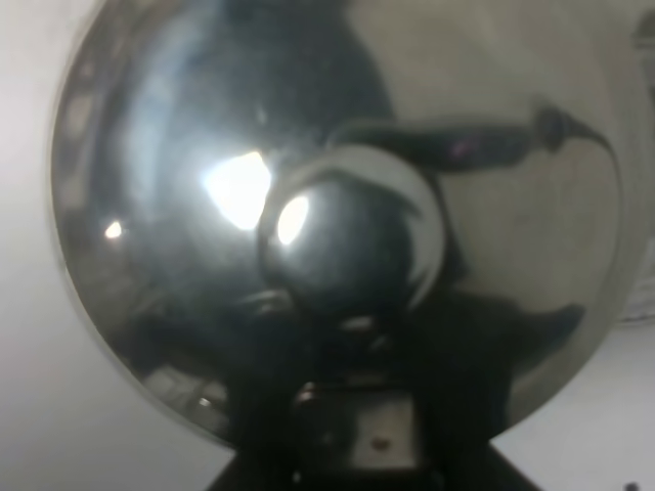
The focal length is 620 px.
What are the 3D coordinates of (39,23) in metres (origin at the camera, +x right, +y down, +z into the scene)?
(-0.095, -0.073, 0.206)

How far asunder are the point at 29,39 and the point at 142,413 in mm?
140

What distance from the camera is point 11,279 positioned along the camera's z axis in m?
0.229

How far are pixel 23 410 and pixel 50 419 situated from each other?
11 millimetres

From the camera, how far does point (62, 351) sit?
0.237 m

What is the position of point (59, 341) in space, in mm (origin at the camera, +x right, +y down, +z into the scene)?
(-101, 35, 236)

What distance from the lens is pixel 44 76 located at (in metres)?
0.209

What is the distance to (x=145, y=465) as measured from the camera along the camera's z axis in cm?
24.9

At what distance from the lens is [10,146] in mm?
215

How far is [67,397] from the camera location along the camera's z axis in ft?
0.792

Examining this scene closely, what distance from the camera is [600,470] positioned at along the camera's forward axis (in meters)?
0.248

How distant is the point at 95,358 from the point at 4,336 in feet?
0.113

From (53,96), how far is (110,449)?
0.135 metres

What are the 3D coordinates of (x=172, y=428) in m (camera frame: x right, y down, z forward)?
(-0.061, 0.071, 0.245)

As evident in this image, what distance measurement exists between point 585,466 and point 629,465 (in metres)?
0.017

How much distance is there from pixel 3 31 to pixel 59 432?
148 mm

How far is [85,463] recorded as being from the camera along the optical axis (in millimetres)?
249

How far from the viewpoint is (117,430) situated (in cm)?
24.5
